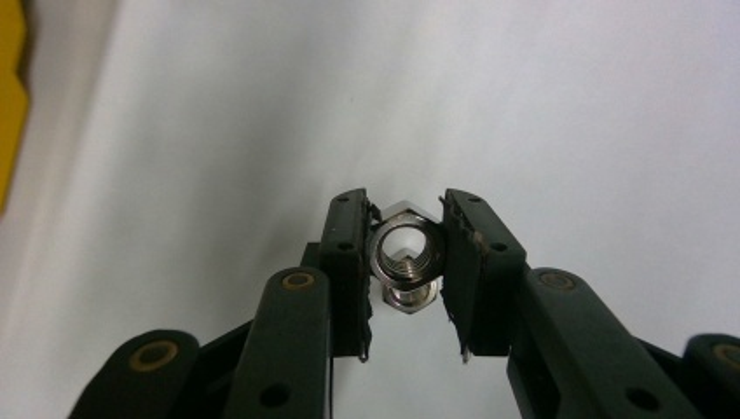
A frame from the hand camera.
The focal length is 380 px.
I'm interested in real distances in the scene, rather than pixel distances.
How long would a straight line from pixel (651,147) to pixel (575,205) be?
3.6 centimetres
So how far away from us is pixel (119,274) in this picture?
15.3 centimetres
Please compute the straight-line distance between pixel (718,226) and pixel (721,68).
6.0 centimetres
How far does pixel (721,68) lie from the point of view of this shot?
14.2 centimetres
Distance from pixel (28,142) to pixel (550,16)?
20.4 centimetres
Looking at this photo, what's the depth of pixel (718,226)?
15.0 centimetres
